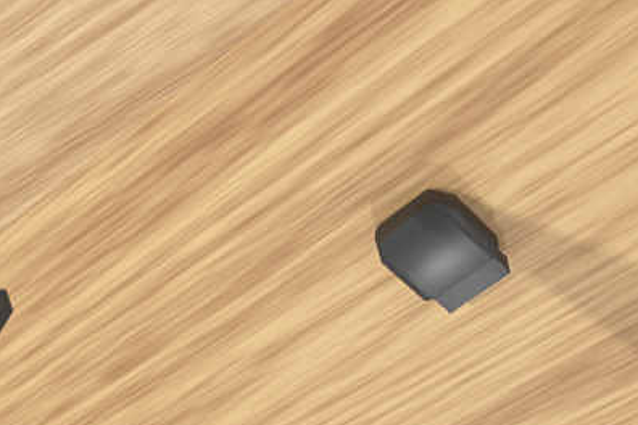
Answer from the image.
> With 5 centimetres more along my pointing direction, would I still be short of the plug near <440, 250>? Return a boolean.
true
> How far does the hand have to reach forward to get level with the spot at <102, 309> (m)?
0.085 metres in the pointing direction.
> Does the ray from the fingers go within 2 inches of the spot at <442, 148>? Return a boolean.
true
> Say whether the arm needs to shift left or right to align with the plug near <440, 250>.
The answer is right.
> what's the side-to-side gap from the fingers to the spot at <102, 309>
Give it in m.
I'd say 0.085 metres to the left.
